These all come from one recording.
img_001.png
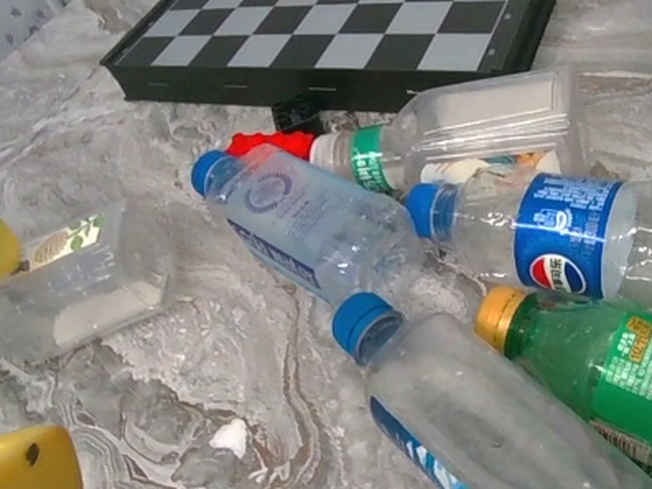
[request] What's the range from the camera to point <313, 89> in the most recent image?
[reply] around 18.5 inches
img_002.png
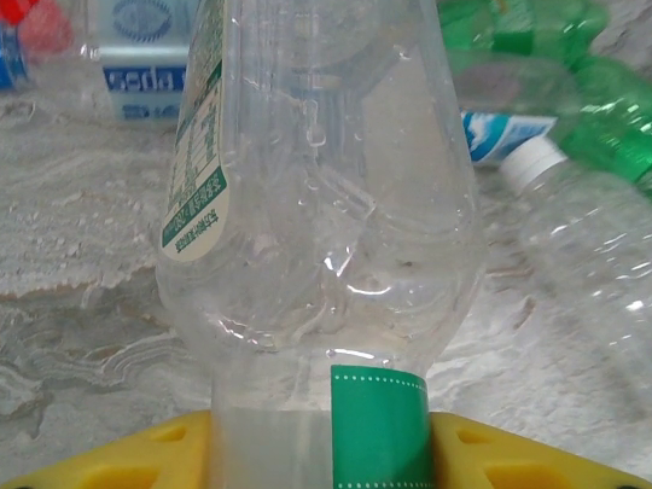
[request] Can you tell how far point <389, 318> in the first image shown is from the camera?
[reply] around 11.9 inches
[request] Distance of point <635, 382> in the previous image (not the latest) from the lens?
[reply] around 8.8 inches
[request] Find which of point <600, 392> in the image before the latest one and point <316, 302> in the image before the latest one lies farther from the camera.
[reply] point <316, 302> in the image before the latest one
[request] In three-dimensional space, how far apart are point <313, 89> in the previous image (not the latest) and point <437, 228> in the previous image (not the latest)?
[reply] around 7.1 inches
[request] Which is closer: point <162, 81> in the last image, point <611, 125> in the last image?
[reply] point <162, 81> in the last image
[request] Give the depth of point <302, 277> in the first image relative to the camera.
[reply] around 13.5 inches
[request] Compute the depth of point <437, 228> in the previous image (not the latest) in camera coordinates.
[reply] around 13.4 inches
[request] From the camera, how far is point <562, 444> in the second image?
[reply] around 9.3 inches
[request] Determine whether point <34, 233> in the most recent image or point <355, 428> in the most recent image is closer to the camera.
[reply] point <355, 428> in the most recent image
